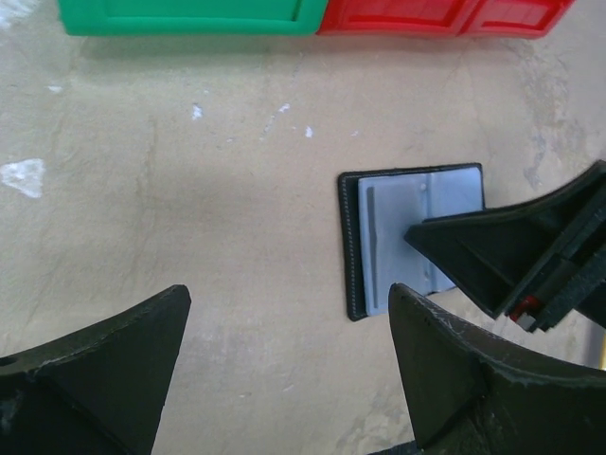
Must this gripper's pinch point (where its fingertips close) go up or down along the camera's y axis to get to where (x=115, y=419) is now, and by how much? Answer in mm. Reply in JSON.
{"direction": "down", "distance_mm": 22}

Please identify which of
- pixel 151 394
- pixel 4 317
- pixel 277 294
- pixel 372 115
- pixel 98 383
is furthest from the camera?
pixel 372 115

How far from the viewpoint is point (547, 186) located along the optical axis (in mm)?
393

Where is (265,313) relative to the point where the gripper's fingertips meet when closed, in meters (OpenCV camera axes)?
(-0.018, 0.026, 0.081)

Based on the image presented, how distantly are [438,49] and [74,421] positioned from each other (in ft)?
1.063

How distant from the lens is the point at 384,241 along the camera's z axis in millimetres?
264

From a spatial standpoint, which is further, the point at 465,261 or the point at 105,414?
the point at 465,261

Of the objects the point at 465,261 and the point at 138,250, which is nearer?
the point at 138,250

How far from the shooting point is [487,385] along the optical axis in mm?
72

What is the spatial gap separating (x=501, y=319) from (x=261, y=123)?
30.5cm

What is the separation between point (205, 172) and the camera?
0.668ft

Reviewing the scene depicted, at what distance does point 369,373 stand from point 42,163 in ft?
0.801

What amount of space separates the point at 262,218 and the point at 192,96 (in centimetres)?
7.8

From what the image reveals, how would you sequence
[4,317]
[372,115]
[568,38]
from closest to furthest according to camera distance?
[4,317]
[372,115]
[568,38]

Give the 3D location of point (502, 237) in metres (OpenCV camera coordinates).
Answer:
(0.117, 0.004, 0.220)

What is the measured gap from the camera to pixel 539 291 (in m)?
0.204

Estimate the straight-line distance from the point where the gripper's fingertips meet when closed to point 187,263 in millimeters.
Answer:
79

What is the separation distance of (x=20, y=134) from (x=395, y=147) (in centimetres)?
22.4

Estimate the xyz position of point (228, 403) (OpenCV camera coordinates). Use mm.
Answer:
(-48, 104, 220)

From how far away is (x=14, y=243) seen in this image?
0.162m

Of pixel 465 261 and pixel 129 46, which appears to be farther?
pixel 465 261

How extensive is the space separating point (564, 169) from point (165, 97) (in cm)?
42.4

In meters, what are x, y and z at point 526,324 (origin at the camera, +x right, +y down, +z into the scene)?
(0.125, 0.053, 0.207)

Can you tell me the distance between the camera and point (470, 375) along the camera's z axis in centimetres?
7.9

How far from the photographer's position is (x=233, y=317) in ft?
0.715

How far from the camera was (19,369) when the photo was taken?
2.62 inches

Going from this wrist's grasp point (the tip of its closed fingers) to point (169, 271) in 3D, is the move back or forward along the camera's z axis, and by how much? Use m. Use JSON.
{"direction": "forward", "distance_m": 0.049}
